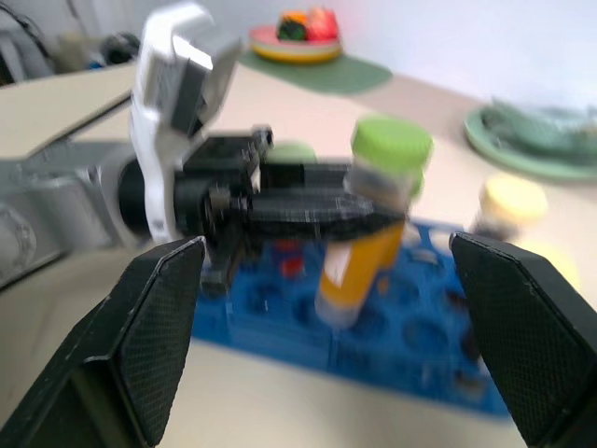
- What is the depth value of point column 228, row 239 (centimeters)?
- 16.7 cm
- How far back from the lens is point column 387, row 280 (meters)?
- 0.257 m
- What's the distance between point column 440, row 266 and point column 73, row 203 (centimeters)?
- 23.6 cm
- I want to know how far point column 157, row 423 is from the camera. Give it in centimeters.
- 6.9 cm
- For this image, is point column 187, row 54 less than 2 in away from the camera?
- no
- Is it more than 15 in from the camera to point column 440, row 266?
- no
